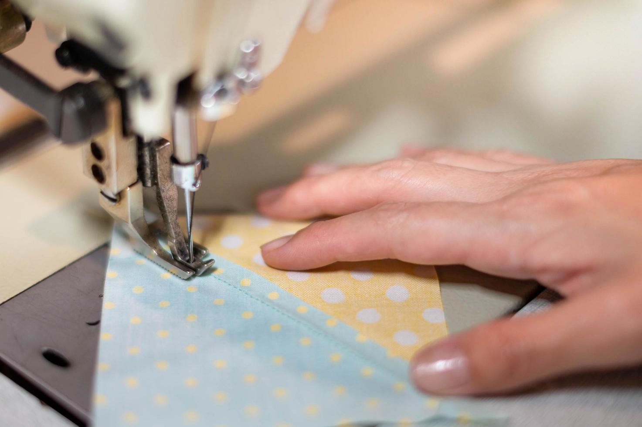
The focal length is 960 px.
> What is the distance between the yellow polka dot fabric at [339, 287] and the fabric at [248, 348], measured point to point? A rough figure will do.
The Euclidean distance from the yellow polka dot fabric at [339, 287] to the fabric at [248, 348] measures 35mm.
